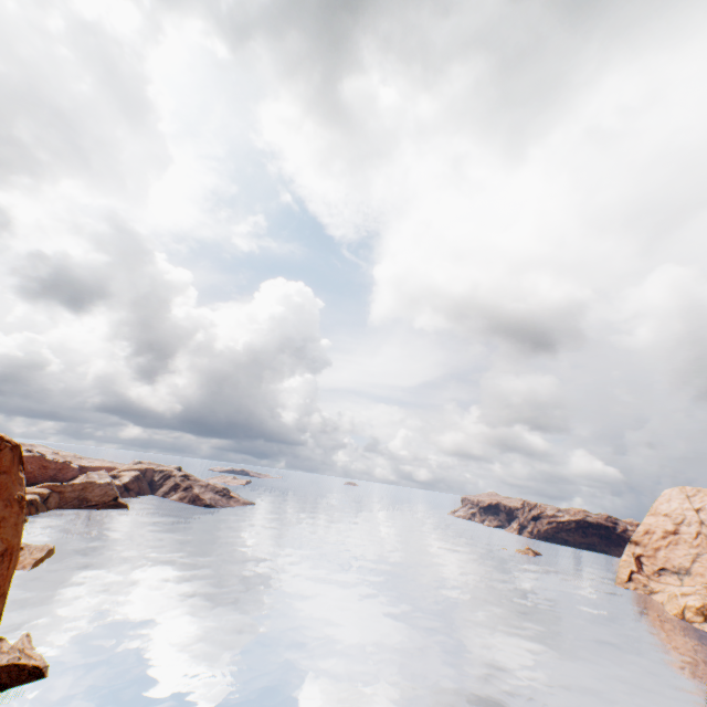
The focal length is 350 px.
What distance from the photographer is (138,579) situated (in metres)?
54.8

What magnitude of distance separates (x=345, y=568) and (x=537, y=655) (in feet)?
126

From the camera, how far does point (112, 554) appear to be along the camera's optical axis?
2534 inches

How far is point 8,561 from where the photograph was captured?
37.7 m

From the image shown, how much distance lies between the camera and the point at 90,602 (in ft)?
149

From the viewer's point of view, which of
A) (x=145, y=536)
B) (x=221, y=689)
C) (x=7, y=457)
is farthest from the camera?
(x=145, y=536)

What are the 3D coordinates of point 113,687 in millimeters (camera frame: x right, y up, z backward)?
(-21102, -29349, -31047)

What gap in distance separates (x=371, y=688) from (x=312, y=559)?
4540cm

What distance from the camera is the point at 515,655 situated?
47.0 meters

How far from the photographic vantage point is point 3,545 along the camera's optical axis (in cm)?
3744

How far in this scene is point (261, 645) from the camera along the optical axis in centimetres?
4097

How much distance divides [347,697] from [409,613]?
25344 millimetres

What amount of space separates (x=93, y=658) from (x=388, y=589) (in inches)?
1847

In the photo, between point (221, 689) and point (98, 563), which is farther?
point (98, 563)

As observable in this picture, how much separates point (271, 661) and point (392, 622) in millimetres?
21024

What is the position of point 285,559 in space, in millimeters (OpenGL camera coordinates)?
(-14534, -44075, -75625)

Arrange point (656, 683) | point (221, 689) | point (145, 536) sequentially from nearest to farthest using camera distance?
point (221, 689)
point (656, 683)
point (145, 536)

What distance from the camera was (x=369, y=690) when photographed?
116 ft

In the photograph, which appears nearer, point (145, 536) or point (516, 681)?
point (516, 681)

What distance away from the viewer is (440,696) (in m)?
36.2

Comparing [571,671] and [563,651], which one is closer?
[571,671]

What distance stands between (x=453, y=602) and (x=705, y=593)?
5555cm

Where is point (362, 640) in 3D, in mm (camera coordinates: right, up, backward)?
(1206, -36822, -45406)
